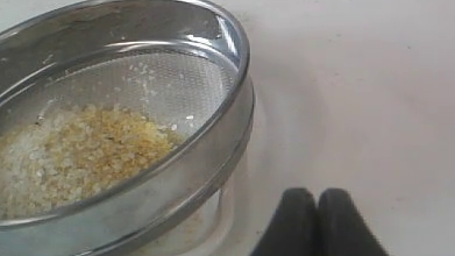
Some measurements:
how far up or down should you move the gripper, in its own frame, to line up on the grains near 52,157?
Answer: Down: 9.5 centimetres.
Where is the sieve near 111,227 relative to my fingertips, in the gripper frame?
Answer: Left: 9.5 centimetres; down: 9.1 centimetres; forward: 13.8 centimetres.
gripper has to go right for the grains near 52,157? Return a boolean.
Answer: False
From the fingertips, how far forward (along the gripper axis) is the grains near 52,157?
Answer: 21.8 centimetres.
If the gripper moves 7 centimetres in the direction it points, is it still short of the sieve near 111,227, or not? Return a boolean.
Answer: True
